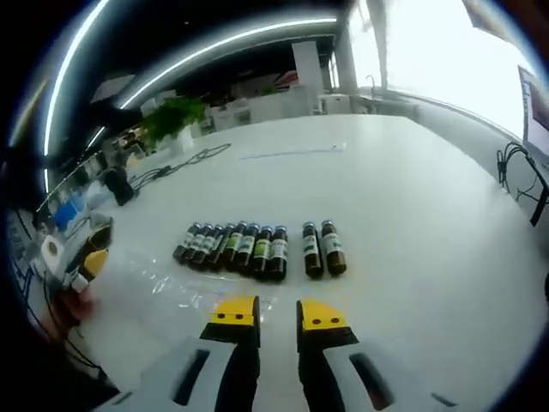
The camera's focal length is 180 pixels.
(1) How far does the camera sit from the surface at 149,252? Tell me briefly.
Solution: Its depth is about 9.5 inches.
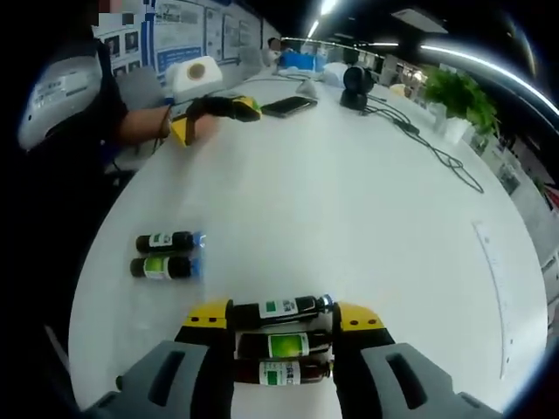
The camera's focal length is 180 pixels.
(2) How far does the camera sit from the surface at 327,144? Tell me briefly.
Solution: Its depth is about 11.5 inches.
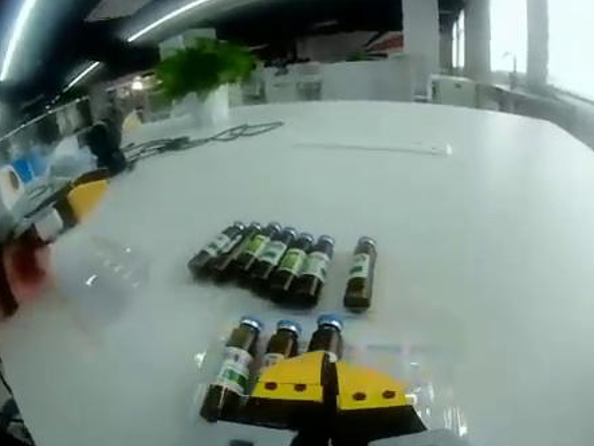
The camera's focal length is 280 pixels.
(3) How far does the camera sit from the surface at 451,22? Tell me briefly.
Solution: Its depth is about 148.8 inches.
